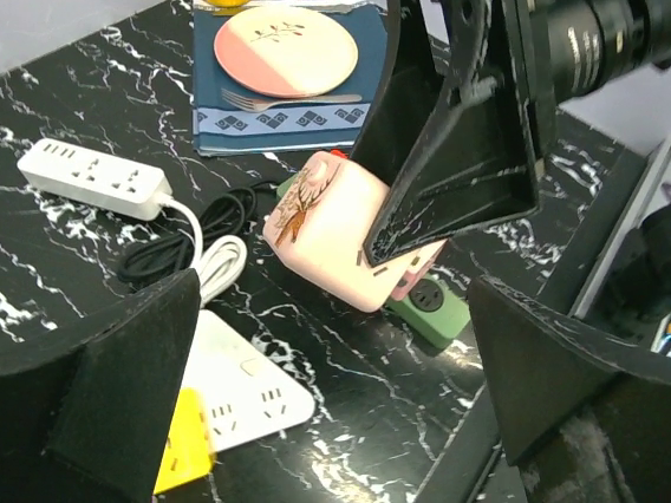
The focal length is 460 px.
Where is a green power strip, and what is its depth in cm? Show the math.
Location: (432, 311)
Edge pixels: (414, 328), (447, 288)
Apparent span = √((447 - 414)² + (328 - 288)²) = 52 px
Real span ≈ 5.3 cm
Distance from the camera = focal length · real span / apparent span = 460 · 5.3 / 52 = 46.9 cm
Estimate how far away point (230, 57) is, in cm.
65.8
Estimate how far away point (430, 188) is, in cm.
20.5
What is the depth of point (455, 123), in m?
0.188
